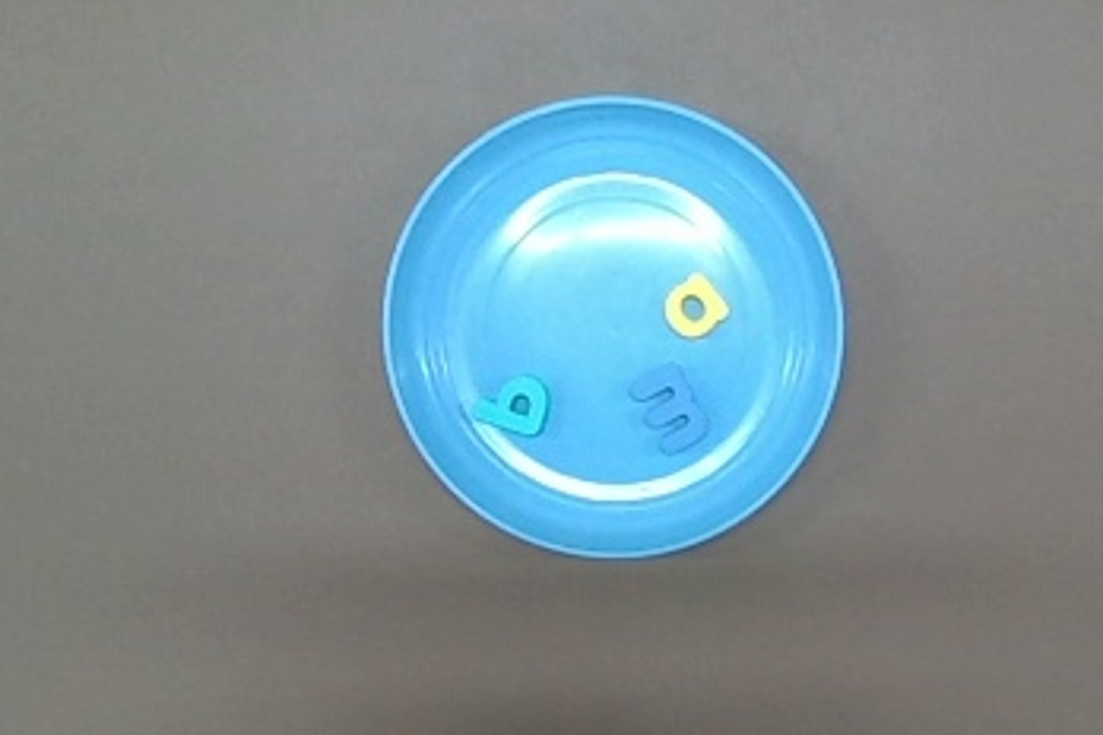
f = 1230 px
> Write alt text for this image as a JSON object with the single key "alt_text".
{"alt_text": "Three colourful letter shapes lying in a round blue plate on a plain grey-brown surface, seen from above."}
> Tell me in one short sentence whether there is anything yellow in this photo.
Yes, there is something yellow in the photo.
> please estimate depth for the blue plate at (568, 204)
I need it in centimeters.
53.9 cm
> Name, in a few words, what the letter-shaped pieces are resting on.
On a round blue plate.
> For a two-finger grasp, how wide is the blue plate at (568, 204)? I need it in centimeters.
19.9 cm
